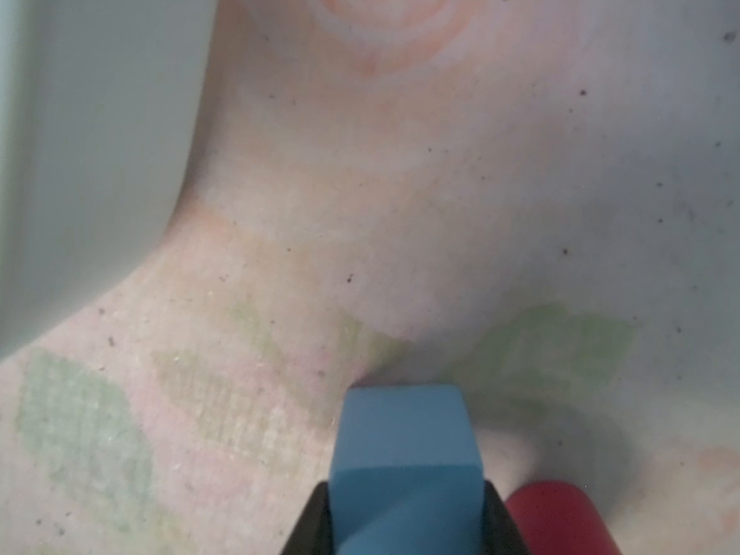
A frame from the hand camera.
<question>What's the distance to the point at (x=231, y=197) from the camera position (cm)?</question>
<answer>The camera sees the point at (x=231, y=197) at a depth of 10.1 cm.</answer>
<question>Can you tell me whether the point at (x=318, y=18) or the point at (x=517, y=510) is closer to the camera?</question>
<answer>Of the point at (x=318, y=18) and the point at (x=517, y=510), the camera is closer to the point at (x=318, y=18).</answer>
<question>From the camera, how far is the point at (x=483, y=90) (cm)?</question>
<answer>The point at (x=483, y=90) has a depth from the camera of 9.4 cm.</answer>
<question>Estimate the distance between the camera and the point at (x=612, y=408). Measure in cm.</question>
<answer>The depth of the point at (x=612, y=408) is 11.1 cm.</answer>
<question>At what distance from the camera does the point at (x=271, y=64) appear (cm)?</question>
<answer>The point at (x=271, y=64) is at a depth of 9.4 cm.</answer>
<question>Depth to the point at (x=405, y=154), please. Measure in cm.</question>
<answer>Judging by eye, the point at (x=405, y=154) is 9.7 cm from the camera.</answer>
